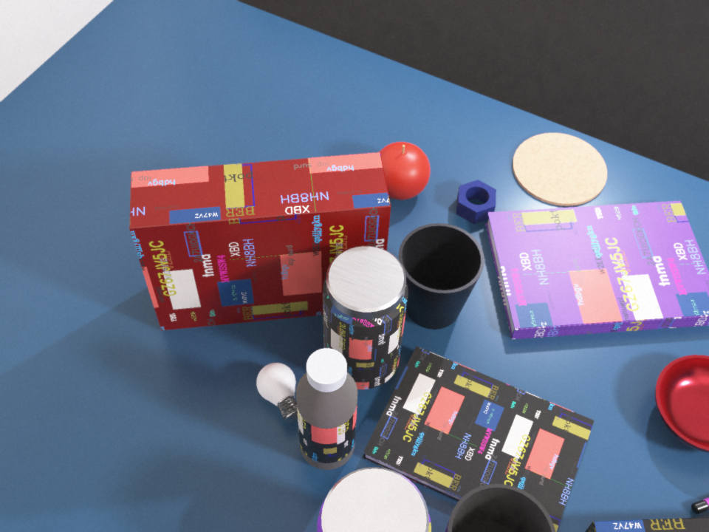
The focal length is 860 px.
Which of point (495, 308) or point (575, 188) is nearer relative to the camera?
point (495, 308)

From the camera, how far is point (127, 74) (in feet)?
3.33

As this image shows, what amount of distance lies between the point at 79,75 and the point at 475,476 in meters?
0.65

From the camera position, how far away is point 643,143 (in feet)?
4.00

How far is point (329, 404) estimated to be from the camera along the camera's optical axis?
0.65m

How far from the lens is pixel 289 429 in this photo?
2.507 feet

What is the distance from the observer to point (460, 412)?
765mm

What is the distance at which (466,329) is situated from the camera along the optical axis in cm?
82.7

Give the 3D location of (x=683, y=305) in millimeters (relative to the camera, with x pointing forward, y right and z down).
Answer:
(826, 315, 38)

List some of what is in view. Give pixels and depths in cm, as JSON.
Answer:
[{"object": "box", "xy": [252, 235], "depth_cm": 71.5}, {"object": "coaster", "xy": [559, 169], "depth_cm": 94.1}]

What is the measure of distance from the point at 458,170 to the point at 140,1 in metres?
0.47

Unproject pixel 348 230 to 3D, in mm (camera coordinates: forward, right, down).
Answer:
(726, -5, -30)

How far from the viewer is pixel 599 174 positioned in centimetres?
93.9

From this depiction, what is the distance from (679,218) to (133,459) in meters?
0.58

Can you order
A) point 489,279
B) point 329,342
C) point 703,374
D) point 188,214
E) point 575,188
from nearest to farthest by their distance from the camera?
1. point 188,214
2. point 329,342
3. point 703,374
4. point 489,279
5. point 575,188

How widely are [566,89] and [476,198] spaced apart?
1.265 feet

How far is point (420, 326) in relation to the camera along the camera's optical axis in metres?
0.83

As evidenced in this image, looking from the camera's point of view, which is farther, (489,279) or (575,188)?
(575,188)
